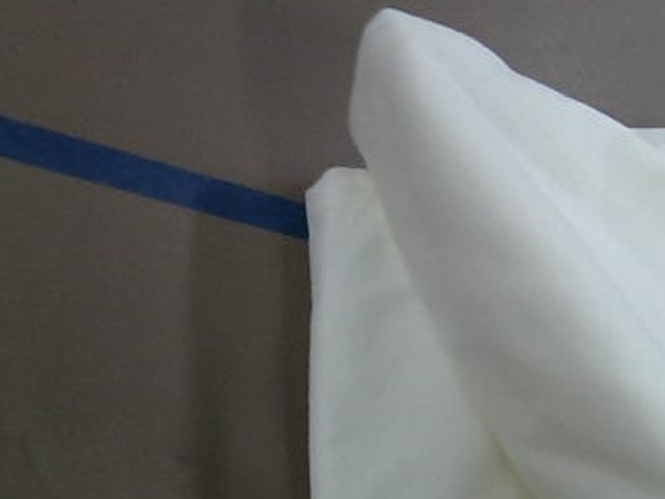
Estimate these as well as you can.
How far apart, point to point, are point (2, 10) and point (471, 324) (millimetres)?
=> 137 millimetres
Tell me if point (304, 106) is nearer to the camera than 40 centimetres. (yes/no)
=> Yes.
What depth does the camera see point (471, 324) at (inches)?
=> Around 8.3 inches.
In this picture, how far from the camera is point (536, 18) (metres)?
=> It's roughly 0.289 metres from the lens.
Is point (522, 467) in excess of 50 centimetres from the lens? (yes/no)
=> No.
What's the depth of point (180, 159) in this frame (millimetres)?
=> Estimated at 235 millimetres.
